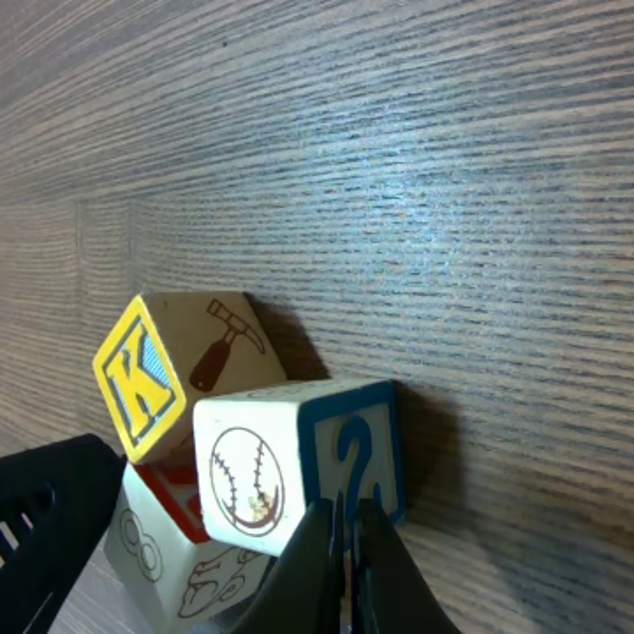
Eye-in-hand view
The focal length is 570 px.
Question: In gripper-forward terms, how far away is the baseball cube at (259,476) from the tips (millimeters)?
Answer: approximately 10 millimetres

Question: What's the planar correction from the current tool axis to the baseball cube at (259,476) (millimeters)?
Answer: left: 16 millimetres; up: 1 millimetre

